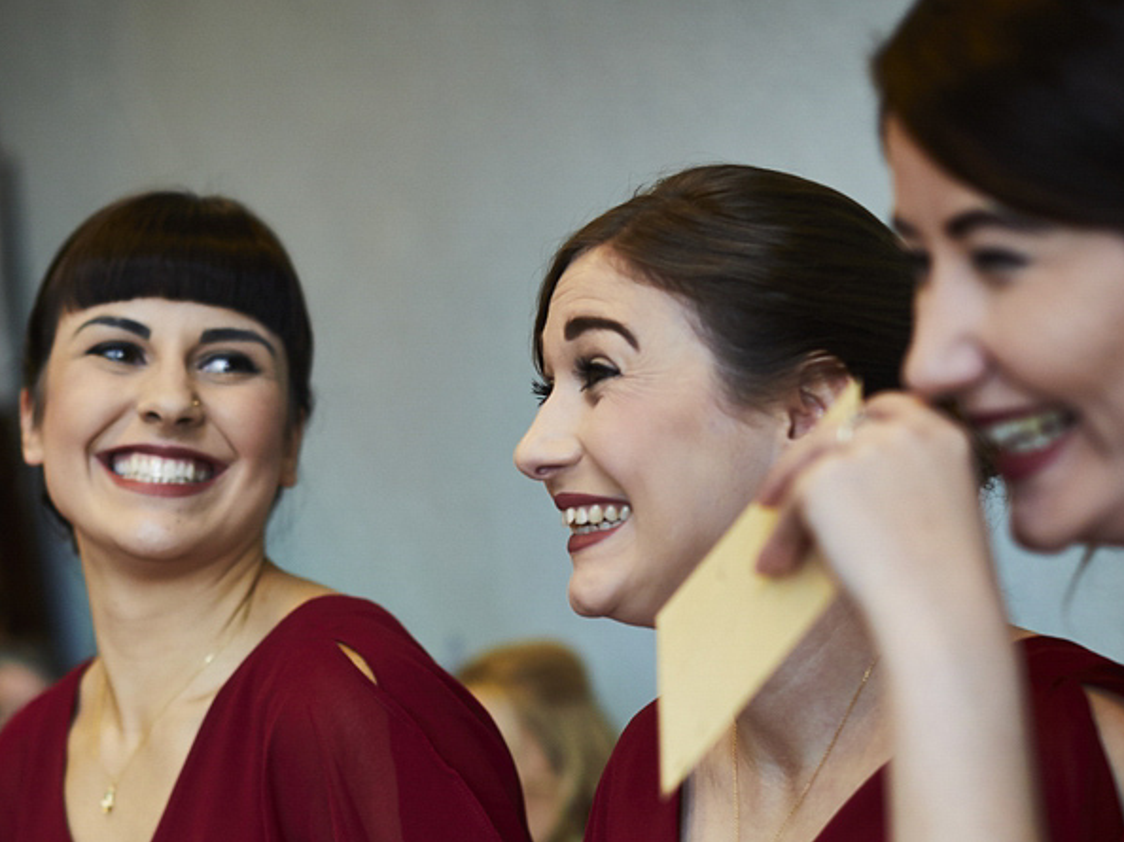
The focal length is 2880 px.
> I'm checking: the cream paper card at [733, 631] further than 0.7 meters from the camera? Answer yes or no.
Yes
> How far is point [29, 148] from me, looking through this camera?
About 394.6 centimeters
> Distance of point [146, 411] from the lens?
About 162.1 centimeters
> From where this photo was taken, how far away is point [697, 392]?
About 138.5 centimeters
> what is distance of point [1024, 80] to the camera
About 110.1 centimeters
